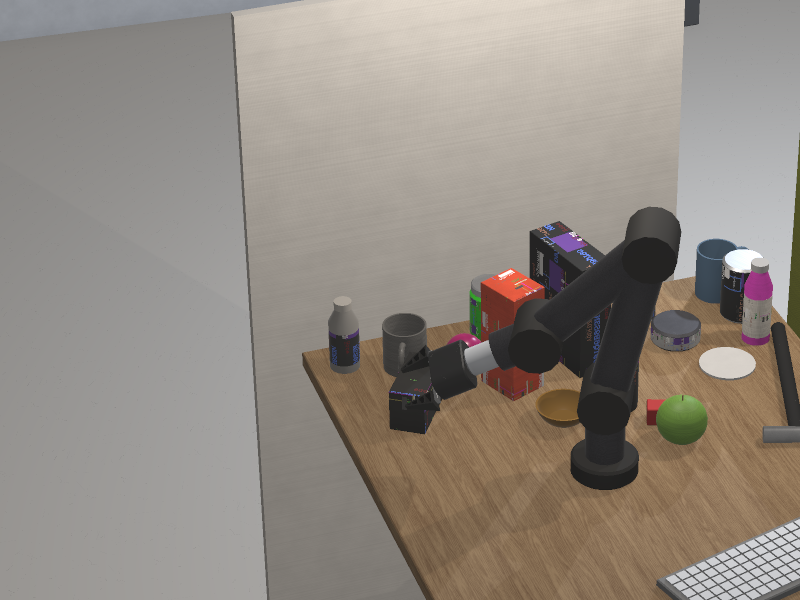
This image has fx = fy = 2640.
The distance from the camera to the can at pixel [675, 330] is 14.7 feet.
Seen from the camera, the bottle at pixel [757, 304] lies at a depth of 14.6 feet.
Comparing the mug at pixel [402, 339] and the spot at pixel [778, 298], the more distant object is the spot at pixel [778, 298].
The spot at pixel [603, 534] is at a depth of 13.3 feet.
Between the spot at pixel [154, 291] and the spot at pixel [9, 39], the one that lies farther from the camera is the spot at pixel [9, 39].
The photo places the spot at pixel [487, 193] at a depth of 15.9 feet.
